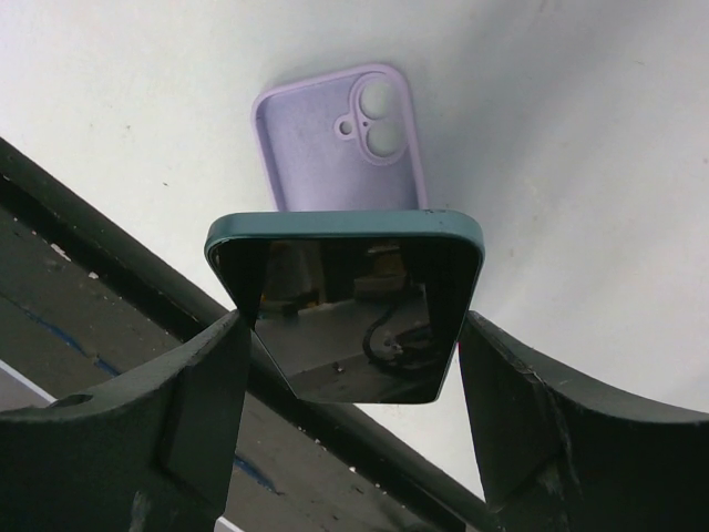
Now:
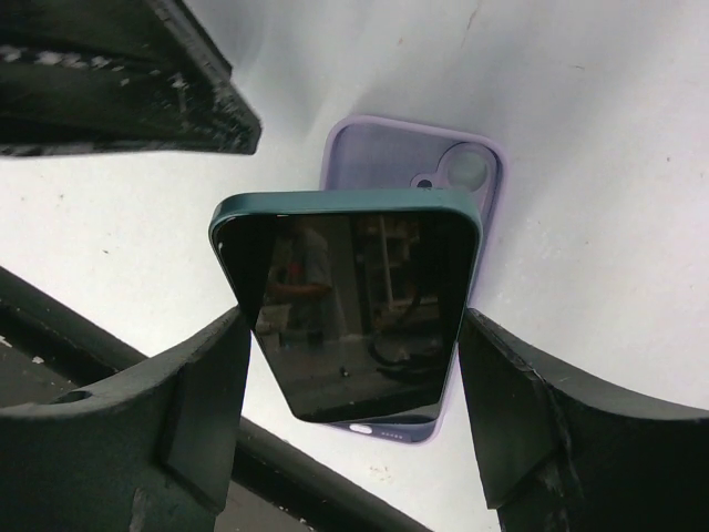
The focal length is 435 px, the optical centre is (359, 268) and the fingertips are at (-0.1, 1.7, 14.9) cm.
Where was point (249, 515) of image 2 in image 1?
[270, 431]
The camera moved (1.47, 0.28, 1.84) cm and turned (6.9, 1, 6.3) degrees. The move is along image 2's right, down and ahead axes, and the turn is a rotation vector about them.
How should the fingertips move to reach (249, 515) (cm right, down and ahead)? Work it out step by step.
Match in image 1: (270, 431)
Lens distortion: small
Corrected for the turn = (270, 431) rotated by (-6.9, -1, -6.3) degrees = (279, 505)
Shift in x = 279 - 249 = 30 px
Pixels from centre = 279 - 359 = -80 px
Depth = (focal length * move right - pixels from centre * move ahead) / shift = (435 * 1.47 - (-80) * 1.84) / 30 = (639.45 - (-147.2)) / 30 = 786.65 / 30 = 26.2 cm
Right of the camera ~ -6.7 cm
Down from the camera ~ 15.1 cm
From the fingertips = (right, down, depth) - fingertips = (-6.7, 15.1, 26.2) - (-0.1, 1.7, 14.9) = (-6.6, 13.4, 11.3) cm
Between the fingers? no
